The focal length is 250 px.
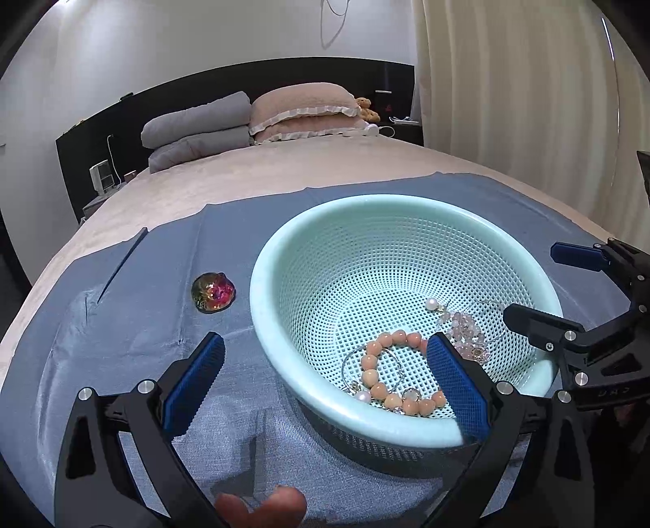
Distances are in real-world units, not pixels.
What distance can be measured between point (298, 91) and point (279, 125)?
0.820 ft

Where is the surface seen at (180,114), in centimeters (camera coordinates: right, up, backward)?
(-76.5, 79.4, -98.5)

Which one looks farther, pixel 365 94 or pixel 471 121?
pixel 365 94

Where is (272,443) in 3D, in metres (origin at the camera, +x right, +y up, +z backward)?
(-0.034, -0.115, -0.129)

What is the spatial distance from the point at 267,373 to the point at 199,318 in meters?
0.097

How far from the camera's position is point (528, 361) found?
12.1 cm

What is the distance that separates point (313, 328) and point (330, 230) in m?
0.079

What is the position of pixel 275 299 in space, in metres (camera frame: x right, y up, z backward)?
(-0.027, -0.019, -0.134)

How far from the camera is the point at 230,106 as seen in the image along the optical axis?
3.512ft

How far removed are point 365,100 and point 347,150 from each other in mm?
1066

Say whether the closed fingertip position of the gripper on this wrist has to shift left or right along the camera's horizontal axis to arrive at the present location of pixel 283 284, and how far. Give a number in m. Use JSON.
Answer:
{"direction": "left", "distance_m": 0.027}

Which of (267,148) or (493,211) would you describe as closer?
(493,211)

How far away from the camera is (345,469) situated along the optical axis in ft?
0.374

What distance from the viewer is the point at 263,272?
0.468 feet

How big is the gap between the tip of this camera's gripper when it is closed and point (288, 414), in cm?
7.3

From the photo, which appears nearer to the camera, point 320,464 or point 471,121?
point 320,464

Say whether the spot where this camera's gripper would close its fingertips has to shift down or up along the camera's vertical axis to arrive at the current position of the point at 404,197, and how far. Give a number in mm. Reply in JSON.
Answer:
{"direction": "up", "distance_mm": 97}

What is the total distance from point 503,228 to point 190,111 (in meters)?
1.427

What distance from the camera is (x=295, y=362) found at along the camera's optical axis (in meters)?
0.099

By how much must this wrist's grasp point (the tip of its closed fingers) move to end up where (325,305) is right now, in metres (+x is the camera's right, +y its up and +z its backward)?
(0.000, 0.001, -0.078)

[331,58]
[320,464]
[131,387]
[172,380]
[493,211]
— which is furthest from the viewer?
[331,58]

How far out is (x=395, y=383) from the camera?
0.521 ft

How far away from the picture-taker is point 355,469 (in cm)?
11.4

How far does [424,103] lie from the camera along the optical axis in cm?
135.8

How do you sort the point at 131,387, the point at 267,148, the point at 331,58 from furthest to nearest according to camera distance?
the point at 331,58 > the point at 267,148 > the point at 131,387

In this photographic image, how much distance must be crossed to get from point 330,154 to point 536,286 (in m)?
0.758

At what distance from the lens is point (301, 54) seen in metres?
1.281
